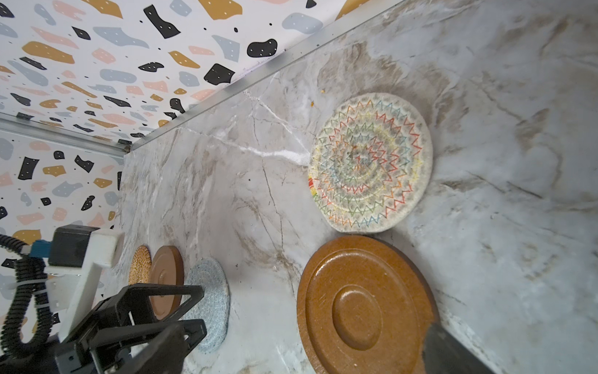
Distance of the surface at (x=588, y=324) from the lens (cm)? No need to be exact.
11 centimeters
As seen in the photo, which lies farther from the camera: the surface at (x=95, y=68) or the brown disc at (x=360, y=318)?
The surface at (x=95, y=68)
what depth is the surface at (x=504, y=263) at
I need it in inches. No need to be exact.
5 inches
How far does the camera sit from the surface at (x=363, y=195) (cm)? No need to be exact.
19 centimeters
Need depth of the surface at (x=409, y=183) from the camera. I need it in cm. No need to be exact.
17 centimeters
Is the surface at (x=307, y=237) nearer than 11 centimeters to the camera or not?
No
